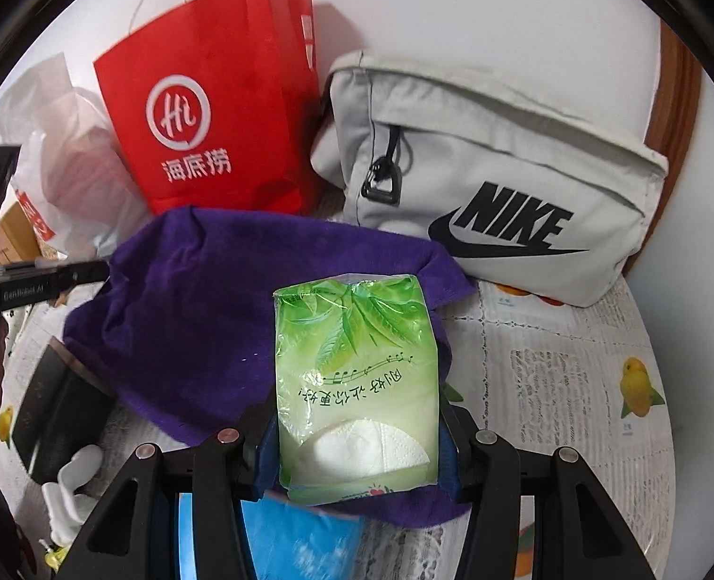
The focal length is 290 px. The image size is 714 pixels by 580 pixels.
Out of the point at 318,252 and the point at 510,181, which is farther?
the point at 318,252

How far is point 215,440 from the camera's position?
0.07m

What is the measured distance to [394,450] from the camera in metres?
0.08

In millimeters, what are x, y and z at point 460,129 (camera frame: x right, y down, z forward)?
(74, -117, 177)

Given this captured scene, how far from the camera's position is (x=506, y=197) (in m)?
0.19

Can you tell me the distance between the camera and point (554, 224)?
0.19 metres

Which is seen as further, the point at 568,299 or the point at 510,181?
the point at 568,299

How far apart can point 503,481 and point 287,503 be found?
0.09m

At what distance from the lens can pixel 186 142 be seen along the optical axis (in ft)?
0.77

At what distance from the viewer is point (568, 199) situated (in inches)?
6.89

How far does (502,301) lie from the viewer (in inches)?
9.44

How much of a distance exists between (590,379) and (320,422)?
235 mm

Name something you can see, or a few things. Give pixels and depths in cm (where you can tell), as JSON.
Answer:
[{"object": "blue tissue pack", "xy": [300, 546], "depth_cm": 8.3}, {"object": "grey Nike bag", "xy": [493, 184], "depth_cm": 18.6}, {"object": "fruit-print tablecloth", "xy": [563, 386], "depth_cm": 18.1}, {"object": "dark box", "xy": [53, 410]}, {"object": "green tissue pack", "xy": [356, 377], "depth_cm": 9.1}]

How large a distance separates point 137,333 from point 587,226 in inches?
16.31

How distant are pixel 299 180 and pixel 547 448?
0.32 m

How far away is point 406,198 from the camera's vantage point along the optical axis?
218mm

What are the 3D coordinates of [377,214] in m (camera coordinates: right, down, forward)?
(0.017, -0.065, 0.242)

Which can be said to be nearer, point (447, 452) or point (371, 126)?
point (447, 452)
